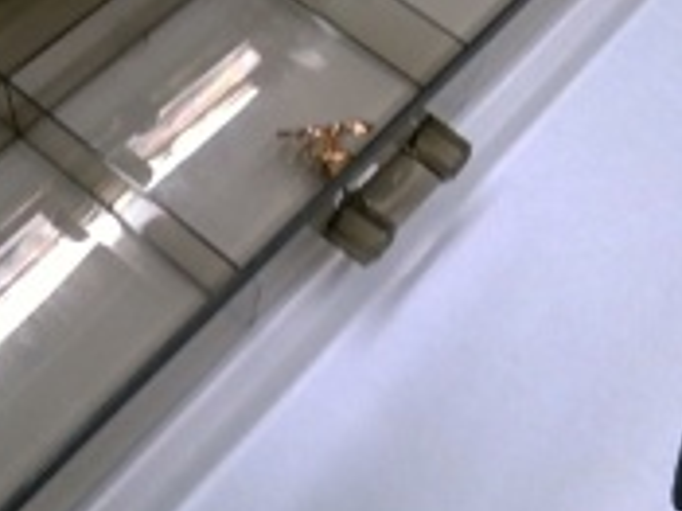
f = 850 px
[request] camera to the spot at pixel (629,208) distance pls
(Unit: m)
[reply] 0.200 meters
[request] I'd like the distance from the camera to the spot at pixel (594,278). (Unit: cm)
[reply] 19.0 centimeters
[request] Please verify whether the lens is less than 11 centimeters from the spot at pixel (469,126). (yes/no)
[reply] no
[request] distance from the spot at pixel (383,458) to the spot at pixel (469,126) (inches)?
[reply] 3.2 inches
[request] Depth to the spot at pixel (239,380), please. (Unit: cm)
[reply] 16.4 centimeters
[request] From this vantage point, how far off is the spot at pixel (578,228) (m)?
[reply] 0.195 meters
